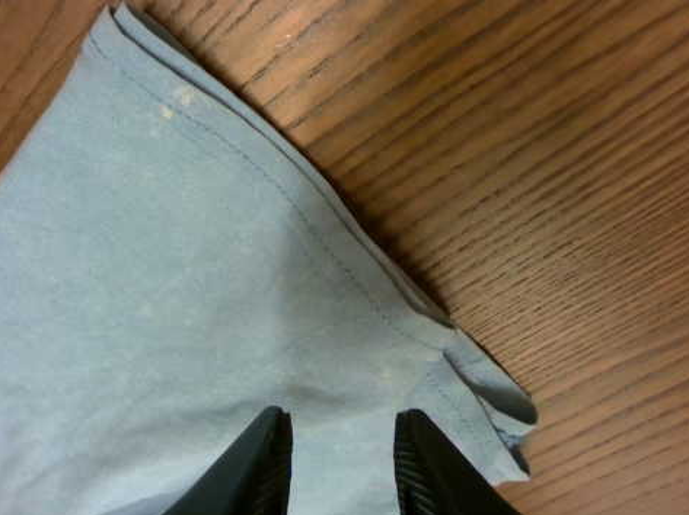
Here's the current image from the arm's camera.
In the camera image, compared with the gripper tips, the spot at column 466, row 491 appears lower.
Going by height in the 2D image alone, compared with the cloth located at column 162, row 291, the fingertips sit lower.
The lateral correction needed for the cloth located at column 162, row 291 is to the left.
